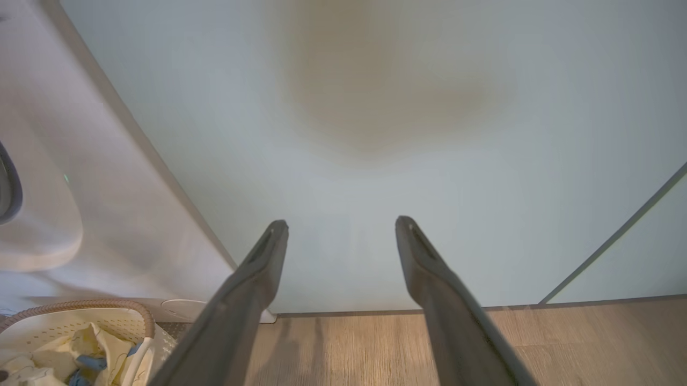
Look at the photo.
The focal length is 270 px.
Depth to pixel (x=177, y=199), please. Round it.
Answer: About 0.22 metres
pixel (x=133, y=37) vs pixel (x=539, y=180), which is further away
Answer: Pixel (x=539, y=180)
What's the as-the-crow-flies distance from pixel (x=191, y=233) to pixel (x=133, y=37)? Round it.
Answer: About 0.18 metres
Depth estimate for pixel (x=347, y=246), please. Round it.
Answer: About 0.28 metres
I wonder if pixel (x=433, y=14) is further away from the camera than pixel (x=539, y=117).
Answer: No
